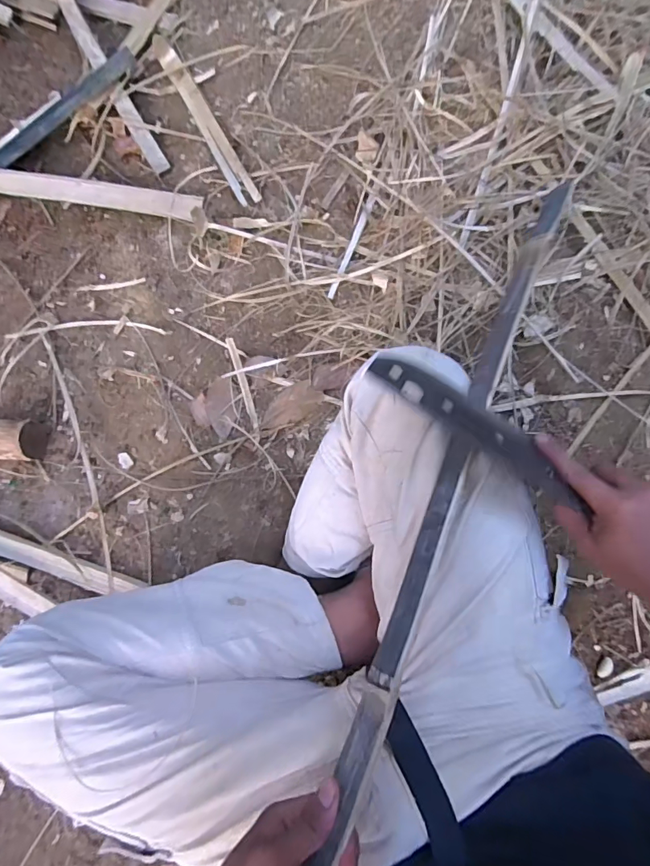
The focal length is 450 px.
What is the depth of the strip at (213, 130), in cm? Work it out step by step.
Opposite edges: (156, 35), (255, 203)
Real size ≈ 31.4 cm
Apparent size = √((255 − 156)² + (203 − 35)²) = 195 px
Depth = focal length × real size ÷ apparent size = 450 × 31.4 ÷ 195 = 72.5 cm
